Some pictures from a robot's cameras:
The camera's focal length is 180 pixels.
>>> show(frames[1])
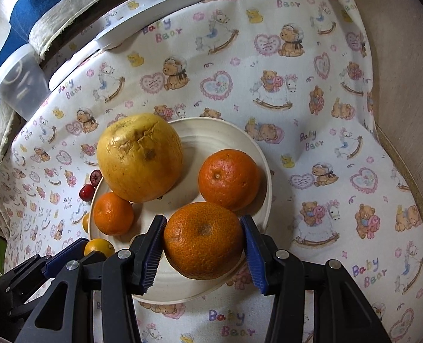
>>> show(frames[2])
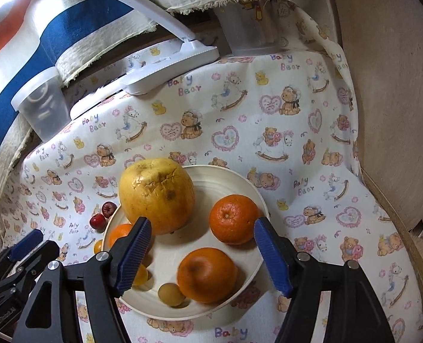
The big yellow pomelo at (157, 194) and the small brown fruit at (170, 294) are 0.09 m apart.
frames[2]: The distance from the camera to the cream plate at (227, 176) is 0.23 m.
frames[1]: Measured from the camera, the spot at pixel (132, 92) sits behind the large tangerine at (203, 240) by 0.09 m.
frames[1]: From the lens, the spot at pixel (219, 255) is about 0.09 m away.
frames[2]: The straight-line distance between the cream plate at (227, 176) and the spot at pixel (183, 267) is 0.13 m.
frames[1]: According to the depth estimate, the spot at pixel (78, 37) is 0.18 m from the camera.
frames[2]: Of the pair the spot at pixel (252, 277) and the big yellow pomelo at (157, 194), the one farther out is the big yellow pomelo at (157, 194).
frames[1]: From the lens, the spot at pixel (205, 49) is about 0.16 m away.
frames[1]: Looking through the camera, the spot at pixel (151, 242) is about 0.09 m away.
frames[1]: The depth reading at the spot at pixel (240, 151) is 0.14 m.
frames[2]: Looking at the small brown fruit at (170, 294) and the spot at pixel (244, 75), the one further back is the spot at pixel (244, 75).
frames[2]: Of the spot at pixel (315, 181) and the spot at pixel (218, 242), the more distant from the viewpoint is the spot at pixel (315, 181).
